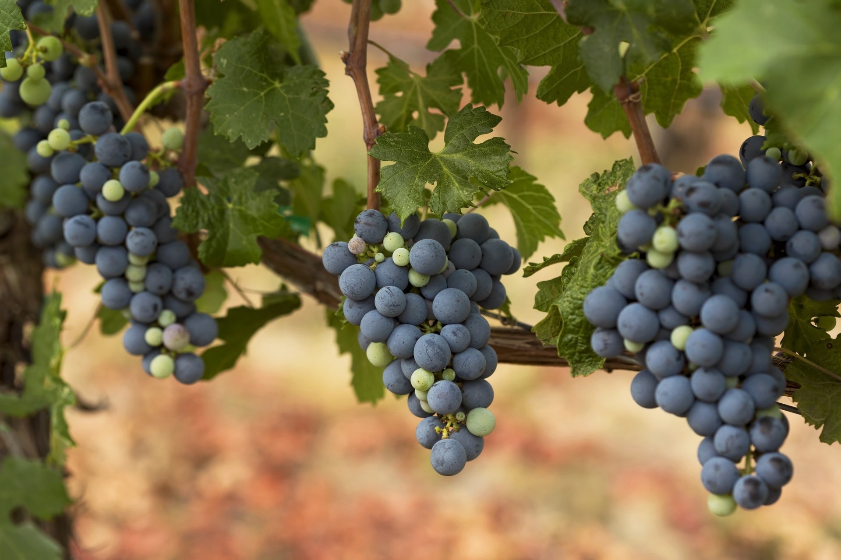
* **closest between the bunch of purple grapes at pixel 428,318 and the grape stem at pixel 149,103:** The bunch of purple grapes
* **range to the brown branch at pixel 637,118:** 46.5 cm
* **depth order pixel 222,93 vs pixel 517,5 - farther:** Pixel 222,93
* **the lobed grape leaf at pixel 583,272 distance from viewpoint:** 47.1 cm
